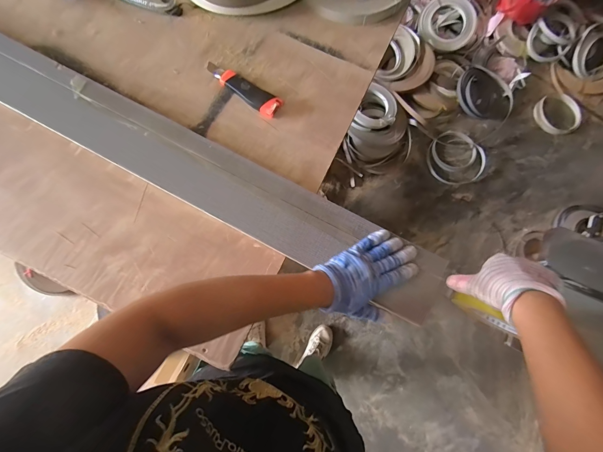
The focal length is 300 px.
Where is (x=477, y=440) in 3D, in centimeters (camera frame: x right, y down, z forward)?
(72.9, 88.8, 124.7)

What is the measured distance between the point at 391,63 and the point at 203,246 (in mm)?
1707

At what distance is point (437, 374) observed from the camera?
4.378 feet

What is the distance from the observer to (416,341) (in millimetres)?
1353

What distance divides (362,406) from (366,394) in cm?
5.2

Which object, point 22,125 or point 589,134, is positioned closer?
point 22,125

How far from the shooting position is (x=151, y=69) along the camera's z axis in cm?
61.3

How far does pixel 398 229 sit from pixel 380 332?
500mm

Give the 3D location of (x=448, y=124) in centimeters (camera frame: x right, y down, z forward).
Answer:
(79.9, -54.9, 162.9)

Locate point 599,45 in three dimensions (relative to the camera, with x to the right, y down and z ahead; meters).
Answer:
(1.647, -0.997, 1.661)

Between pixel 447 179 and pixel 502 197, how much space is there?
278 mm

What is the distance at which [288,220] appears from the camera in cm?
50.1

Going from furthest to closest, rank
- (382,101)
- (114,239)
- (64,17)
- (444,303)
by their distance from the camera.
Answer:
(382,101), (444,303), (64,17), (114,239)

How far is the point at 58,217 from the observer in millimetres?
533

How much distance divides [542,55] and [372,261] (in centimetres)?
206.0

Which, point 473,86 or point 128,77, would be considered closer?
point 128,77

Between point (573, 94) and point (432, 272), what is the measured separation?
6.406 feet

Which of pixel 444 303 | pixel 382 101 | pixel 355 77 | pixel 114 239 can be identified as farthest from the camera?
pixel 382 101

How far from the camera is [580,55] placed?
1646 mm

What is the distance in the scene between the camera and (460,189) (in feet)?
5.11

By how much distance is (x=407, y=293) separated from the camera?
0.49 m

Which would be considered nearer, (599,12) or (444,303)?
(444,303)

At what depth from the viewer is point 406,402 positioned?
1.30 m
